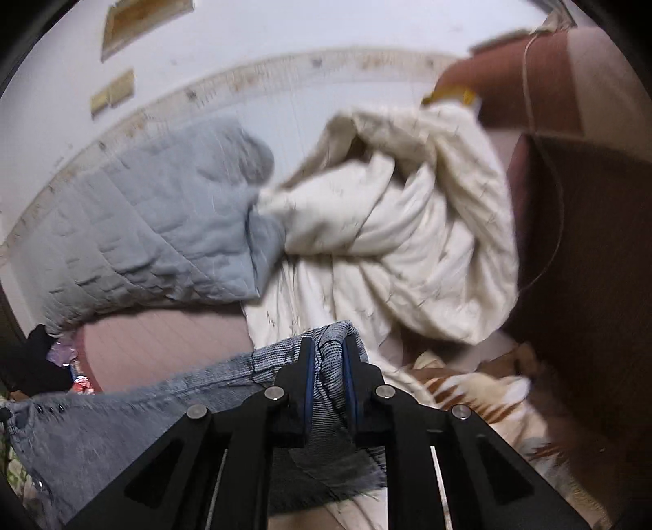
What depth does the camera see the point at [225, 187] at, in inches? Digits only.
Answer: 12.1
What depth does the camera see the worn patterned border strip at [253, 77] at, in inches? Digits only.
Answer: 16.2
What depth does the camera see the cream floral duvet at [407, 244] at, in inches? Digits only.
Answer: 11.7
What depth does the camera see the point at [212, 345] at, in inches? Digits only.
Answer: 13.5
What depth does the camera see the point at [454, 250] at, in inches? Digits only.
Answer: 12.0
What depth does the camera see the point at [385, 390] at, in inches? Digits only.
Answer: 3.0
